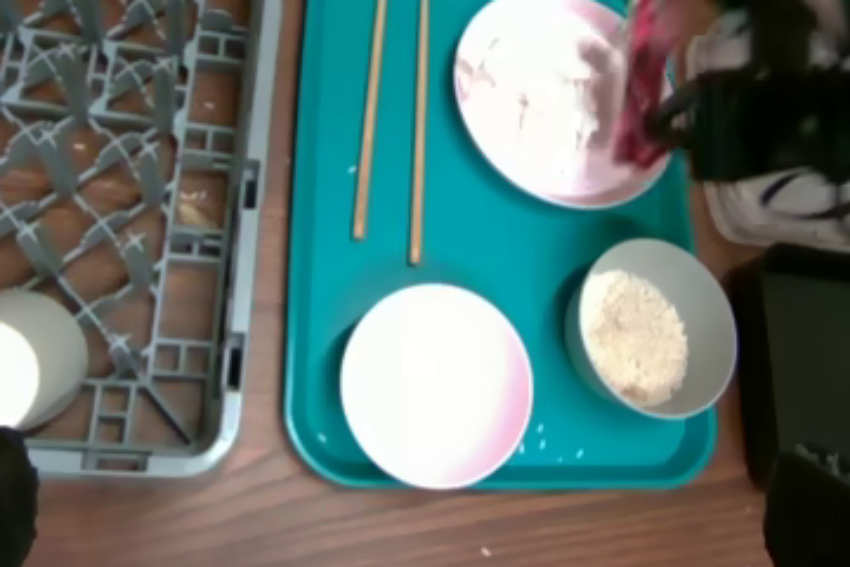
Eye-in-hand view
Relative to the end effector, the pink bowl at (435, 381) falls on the right.
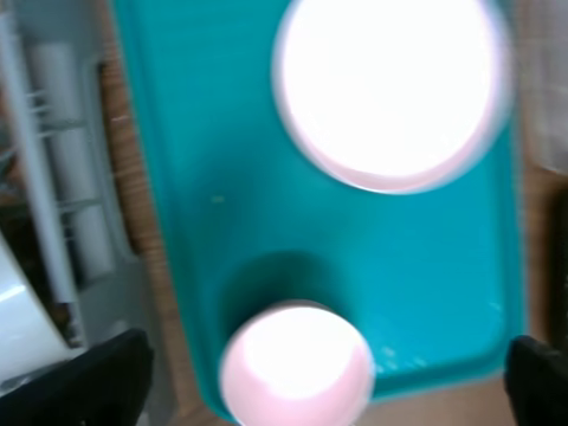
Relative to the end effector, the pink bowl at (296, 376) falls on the left.
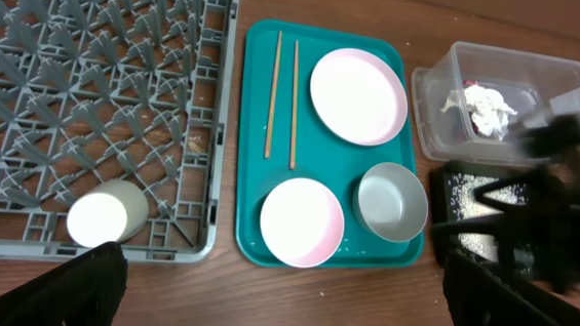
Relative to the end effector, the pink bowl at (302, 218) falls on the right.
